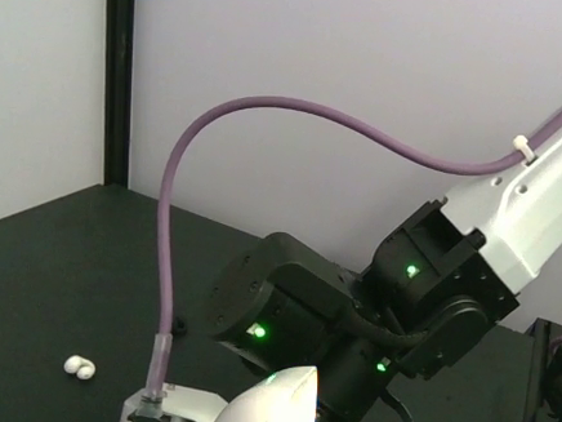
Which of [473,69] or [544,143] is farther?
[473,69]

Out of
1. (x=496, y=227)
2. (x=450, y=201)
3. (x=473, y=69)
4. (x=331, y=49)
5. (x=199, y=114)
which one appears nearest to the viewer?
(x=496, y=227)

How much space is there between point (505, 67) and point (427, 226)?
0.438 m

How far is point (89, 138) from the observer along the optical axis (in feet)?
3.093

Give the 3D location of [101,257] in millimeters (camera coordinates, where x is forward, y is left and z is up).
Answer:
(755, 228, -61)

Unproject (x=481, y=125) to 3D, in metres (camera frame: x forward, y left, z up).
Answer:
(0.718, -0.265, 0.112)

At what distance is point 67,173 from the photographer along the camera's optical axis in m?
0.923

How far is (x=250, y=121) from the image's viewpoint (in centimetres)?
87.3

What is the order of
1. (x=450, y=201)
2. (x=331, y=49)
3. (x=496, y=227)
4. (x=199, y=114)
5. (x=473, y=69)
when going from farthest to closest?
1. (x=199, y=114)
2. (x=331, y=49)
3. (x=473, y=69)
4. (x=450, y=201)
5. (x=496, y=227)

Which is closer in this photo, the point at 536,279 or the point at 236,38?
the point at 536,279

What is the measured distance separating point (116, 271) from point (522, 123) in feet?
1.798

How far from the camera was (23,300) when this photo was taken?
0.653m

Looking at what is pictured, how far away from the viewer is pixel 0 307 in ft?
2.088

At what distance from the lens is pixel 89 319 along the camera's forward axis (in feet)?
2.082

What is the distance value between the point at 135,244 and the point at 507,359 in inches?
20.36

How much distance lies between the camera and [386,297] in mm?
334

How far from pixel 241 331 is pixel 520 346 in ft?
1.756

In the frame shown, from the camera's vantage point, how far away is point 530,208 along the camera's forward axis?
30.0 centimetres

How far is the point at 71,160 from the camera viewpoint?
923 millimetres

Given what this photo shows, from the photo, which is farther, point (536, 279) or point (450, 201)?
point (536, 279)

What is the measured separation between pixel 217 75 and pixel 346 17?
222mm

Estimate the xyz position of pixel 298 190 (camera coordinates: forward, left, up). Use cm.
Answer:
(87.0, -2.9, 3.1)

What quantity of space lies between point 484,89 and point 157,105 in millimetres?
513
